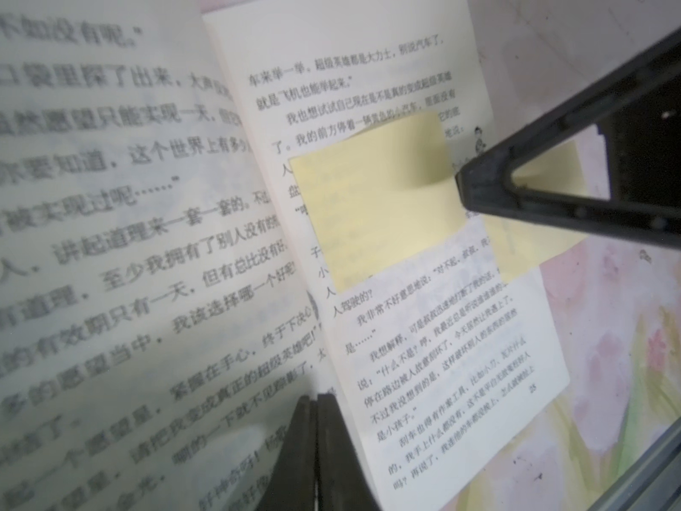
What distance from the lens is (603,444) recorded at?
21.2 cm

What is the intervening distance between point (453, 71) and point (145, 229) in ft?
0.491

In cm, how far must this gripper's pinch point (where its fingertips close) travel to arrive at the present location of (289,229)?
5.9

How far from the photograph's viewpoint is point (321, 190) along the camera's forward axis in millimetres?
104

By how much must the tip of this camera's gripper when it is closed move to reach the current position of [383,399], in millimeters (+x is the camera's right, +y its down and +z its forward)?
(25, 6, 23)

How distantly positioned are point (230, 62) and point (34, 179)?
0.073 metres

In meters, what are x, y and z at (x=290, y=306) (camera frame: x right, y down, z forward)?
(-0.017, 0.016, 0.093)

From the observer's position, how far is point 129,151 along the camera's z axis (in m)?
0.067

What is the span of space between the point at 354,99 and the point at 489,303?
4.56 inches

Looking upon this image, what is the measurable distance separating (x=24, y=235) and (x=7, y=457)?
4.4cm

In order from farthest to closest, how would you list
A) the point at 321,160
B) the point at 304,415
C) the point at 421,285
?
the point at 421,285 → the point at 321,160 → the point at 304,415

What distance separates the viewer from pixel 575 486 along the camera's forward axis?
199 millimetres

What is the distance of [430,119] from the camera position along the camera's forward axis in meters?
0.133

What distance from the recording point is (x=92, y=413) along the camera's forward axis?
0.063 metres

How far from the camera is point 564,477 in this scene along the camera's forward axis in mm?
194

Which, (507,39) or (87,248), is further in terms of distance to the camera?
(507,39)

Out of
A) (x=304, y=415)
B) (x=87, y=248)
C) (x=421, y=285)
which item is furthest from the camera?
(x=421, y=285)

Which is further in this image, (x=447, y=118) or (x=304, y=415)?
(x=447, y=118)

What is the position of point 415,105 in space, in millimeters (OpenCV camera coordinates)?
(33, -62, 128)

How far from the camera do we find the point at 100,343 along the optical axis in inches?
2.50

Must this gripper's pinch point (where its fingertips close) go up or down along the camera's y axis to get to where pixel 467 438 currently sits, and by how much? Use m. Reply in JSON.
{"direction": "down", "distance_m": 0.035}

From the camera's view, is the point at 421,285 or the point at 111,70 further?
the point at 421,285

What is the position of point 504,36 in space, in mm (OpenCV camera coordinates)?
(92, -116, 168)

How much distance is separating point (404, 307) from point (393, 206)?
0.039m

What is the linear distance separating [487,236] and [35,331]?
0.171 m

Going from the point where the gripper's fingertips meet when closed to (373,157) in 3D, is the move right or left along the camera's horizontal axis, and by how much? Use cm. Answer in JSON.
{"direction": "right", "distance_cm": 2.1}

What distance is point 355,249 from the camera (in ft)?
0.365
